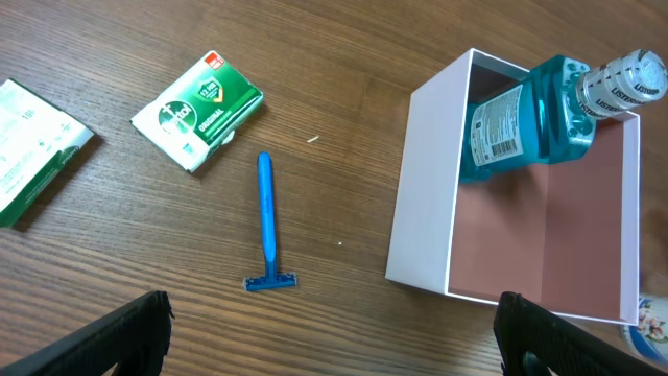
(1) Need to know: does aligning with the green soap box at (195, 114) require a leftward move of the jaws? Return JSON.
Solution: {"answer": true}
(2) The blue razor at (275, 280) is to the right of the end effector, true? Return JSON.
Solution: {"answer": false}
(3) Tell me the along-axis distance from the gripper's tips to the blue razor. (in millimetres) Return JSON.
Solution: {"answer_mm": 145}
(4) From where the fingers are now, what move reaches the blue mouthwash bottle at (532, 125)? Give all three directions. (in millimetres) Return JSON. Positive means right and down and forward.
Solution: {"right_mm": 150, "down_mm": -3, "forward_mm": 179}
